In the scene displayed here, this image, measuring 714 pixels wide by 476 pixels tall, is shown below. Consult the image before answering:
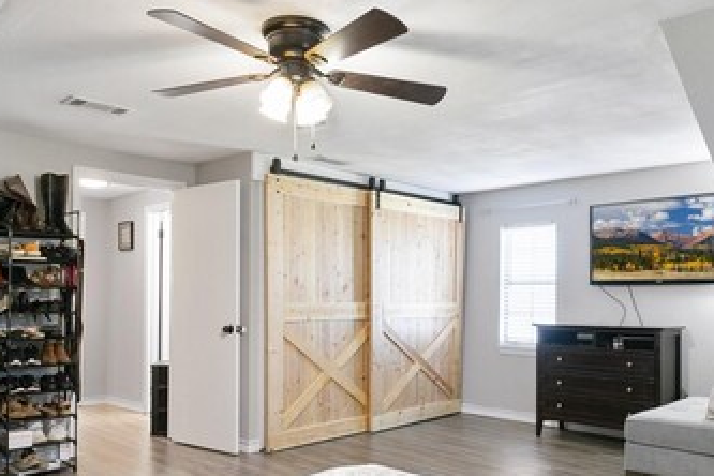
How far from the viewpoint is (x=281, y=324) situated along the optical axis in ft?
18.0

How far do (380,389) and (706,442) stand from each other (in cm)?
313

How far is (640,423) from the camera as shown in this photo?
410cm

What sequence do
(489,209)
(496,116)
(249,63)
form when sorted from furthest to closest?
(489,209) → (496,116) → (249,63)

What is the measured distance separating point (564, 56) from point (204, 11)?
173cm

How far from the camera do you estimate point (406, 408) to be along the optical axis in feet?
21.2

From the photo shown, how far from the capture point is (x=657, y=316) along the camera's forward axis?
227 inches

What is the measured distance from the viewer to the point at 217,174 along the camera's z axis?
582 centimetres

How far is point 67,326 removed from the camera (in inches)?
194

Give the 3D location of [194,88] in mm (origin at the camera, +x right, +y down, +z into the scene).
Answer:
(-698, -632, 2829)

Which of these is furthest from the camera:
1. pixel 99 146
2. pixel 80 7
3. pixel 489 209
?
pixel 489 209

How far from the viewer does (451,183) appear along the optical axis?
6727 mm

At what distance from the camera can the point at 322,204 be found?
5947 mm

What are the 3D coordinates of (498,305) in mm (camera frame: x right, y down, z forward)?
(1576, 763, 6971)

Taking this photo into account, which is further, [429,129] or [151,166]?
[151,166]

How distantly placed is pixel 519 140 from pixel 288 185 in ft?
6.61

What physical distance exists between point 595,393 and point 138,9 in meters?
4.80

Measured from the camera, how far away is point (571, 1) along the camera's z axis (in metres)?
2.63

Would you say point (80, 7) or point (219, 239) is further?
point (219, 239)

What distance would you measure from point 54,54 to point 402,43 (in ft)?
5.57

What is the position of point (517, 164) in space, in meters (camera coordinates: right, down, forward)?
(1.45, -0.65, 5.74)

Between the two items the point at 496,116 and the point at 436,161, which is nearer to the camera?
the point at 496,116

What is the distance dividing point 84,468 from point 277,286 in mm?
2040
